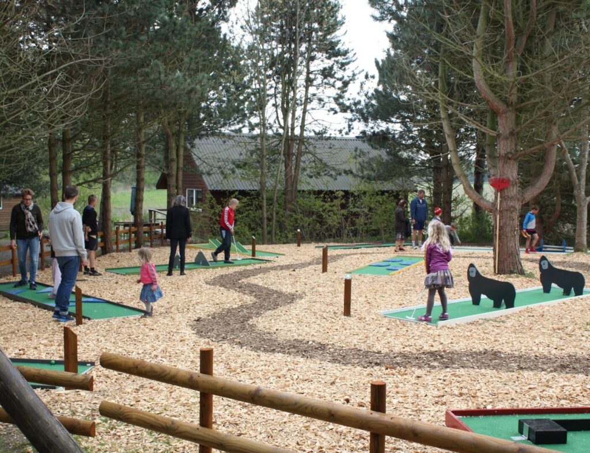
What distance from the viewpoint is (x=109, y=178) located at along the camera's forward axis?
17062 millimetres

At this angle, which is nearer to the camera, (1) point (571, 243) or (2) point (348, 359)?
(2) point (348, 359)

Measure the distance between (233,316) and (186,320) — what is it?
849 millimetres

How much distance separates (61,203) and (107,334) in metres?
1.96

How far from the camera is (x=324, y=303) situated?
35.5 feet

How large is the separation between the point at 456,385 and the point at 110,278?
31.1 ft

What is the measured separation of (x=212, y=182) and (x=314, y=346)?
880 inches

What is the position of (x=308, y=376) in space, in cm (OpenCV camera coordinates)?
(15, 162, 648)

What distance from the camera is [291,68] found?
26000 mm

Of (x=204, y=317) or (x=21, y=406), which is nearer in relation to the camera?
(x=21, y=406)

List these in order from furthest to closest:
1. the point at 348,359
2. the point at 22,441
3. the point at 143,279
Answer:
the point at 143,279 > the point at 348,359 > the point at 22,441

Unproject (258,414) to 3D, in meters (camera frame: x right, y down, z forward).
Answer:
(-0.32, 1.67, 5.33)

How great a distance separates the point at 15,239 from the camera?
12.0 metres

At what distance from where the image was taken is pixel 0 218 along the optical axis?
40.5 m

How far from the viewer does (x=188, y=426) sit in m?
4.03

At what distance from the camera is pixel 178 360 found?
706 centimetres

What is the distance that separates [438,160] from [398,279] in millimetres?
13670

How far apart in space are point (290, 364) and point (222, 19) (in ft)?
55.8

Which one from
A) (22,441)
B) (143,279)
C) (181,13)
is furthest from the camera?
(181,13)

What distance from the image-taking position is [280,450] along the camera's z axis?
366 centimetres

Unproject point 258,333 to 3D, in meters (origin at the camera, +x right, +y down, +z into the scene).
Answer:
(-0.53, 1.54, 8.64)

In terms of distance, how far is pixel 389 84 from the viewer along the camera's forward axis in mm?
23297

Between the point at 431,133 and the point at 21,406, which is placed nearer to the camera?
the point at 21,406
